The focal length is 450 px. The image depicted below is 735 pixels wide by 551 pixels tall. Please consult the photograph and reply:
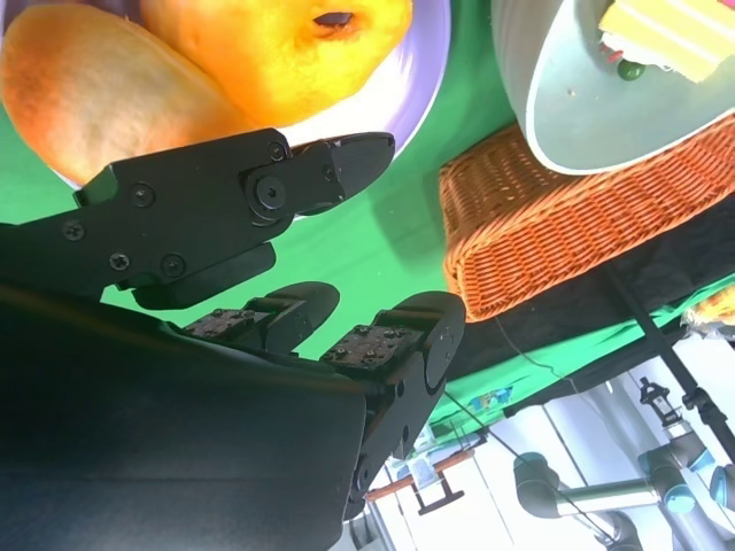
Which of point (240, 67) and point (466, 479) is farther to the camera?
point (466, 479)

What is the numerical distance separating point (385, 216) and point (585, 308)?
25.50 inches

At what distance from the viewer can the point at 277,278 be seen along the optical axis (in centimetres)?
38.9

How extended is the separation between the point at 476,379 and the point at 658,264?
16.46 inches

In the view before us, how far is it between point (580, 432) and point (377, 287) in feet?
5.128

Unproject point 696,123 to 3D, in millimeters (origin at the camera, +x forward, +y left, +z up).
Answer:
(259, -189, 88)

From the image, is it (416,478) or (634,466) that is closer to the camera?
(416,478)

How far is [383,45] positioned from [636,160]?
17.2cm

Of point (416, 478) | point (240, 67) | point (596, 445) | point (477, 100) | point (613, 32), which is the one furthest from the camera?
point (596, 445)

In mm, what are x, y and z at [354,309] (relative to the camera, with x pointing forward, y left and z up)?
(502, 22, -40)

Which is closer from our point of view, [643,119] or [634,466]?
[643,119]

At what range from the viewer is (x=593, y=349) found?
3.026 ft

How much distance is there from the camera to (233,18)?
153 mm

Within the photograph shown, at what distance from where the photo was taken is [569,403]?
1736 millimetres

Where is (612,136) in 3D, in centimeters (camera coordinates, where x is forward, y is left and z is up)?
(27.1, -14.6, 8.5)

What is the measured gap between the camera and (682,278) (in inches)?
33.00

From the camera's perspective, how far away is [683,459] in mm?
1215

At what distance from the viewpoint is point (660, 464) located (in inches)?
48.48

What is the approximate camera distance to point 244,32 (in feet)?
0.518

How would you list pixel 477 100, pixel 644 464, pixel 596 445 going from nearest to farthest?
pixel 477 100
pixel 644 464
pixel 596 445

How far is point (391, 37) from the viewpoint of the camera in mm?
189

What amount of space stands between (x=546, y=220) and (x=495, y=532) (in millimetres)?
1690

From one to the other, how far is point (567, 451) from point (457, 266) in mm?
1685
